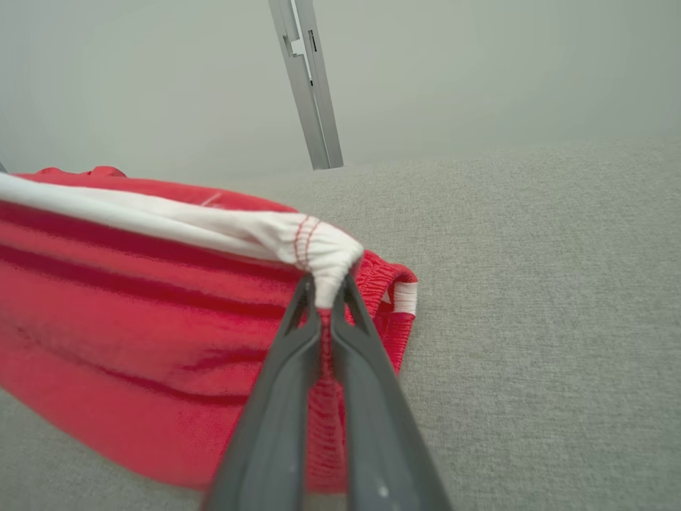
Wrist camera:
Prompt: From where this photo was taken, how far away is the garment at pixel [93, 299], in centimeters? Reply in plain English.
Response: Maybe 13 cm.

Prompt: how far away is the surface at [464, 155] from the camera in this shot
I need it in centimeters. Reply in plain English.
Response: The surface at [464, 155] sits about 41 cm away.

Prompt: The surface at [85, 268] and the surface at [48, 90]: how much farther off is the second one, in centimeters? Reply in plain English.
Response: The gap is 65 cm.

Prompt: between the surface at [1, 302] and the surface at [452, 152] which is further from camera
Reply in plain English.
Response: I'd go with the surface at [452, 152].

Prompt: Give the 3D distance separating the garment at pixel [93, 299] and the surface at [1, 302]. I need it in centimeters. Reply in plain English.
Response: Around 5 cm, point to point.

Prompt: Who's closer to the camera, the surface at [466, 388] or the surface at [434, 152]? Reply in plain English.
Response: The surface at [466, 388], I think.

